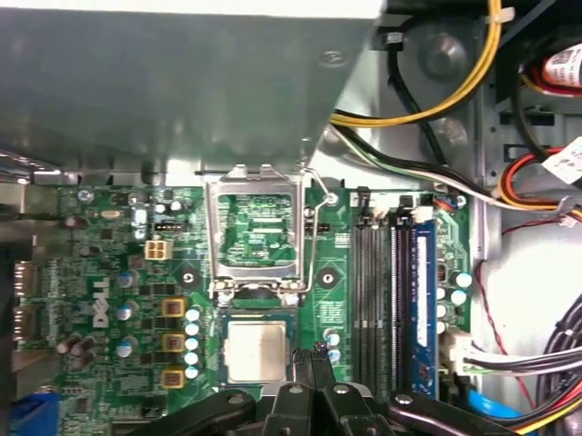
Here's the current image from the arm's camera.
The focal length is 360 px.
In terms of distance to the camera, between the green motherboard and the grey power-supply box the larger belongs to the green motherboard.
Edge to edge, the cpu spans 33 mm.
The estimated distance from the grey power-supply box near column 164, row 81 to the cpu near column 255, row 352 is 147 mm.
